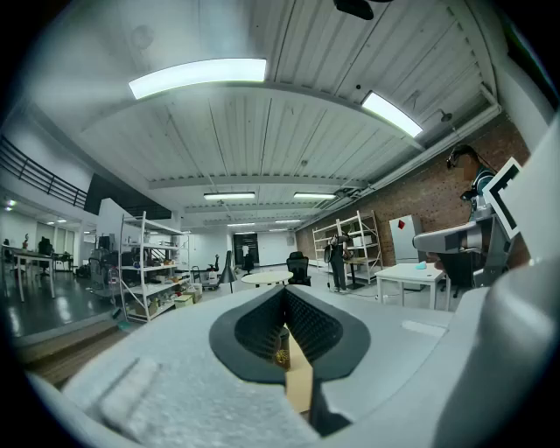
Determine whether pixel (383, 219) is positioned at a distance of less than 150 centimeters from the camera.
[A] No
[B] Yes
[A]
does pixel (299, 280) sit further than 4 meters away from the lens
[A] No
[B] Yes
[A]
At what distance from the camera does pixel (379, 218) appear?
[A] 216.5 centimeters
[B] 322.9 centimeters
[B]
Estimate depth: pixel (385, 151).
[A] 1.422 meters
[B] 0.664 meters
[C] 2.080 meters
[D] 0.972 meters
[C]
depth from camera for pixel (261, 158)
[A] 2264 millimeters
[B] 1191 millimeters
[A]
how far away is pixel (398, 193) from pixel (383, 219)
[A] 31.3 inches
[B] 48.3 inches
[A]
